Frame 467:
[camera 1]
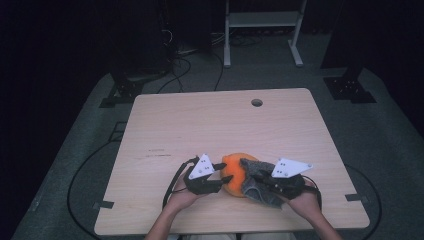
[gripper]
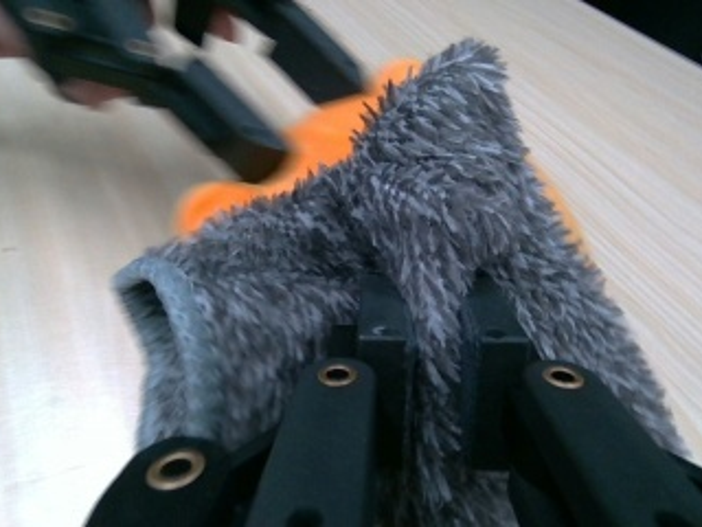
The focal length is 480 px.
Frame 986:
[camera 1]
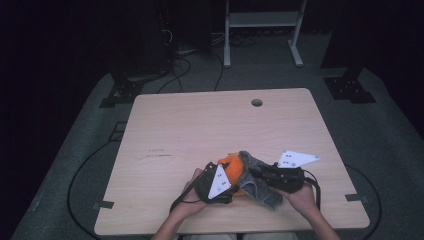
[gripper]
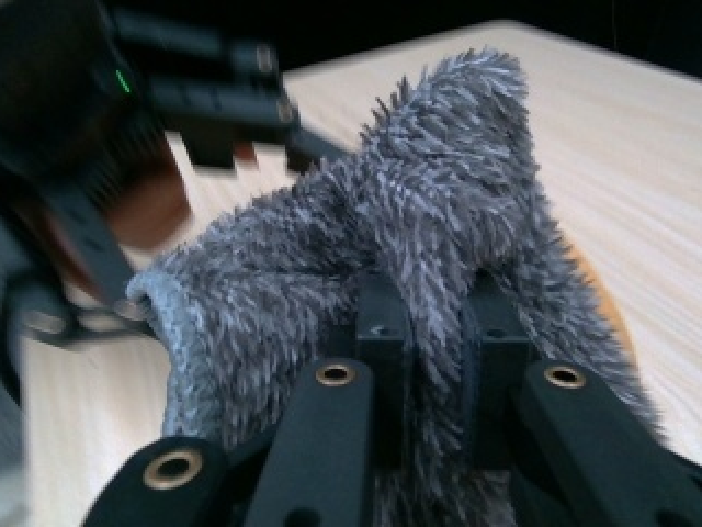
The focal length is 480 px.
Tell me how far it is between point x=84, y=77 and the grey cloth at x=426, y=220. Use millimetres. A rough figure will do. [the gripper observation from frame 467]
Roughly 113 millimetres.
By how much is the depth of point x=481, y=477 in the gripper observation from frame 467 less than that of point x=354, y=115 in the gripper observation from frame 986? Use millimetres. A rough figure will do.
373 millimetres.
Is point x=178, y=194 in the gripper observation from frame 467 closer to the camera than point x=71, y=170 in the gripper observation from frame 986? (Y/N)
N.
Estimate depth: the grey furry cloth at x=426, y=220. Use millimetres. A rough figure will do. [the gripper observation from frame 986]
Roughly 86 millimetres.
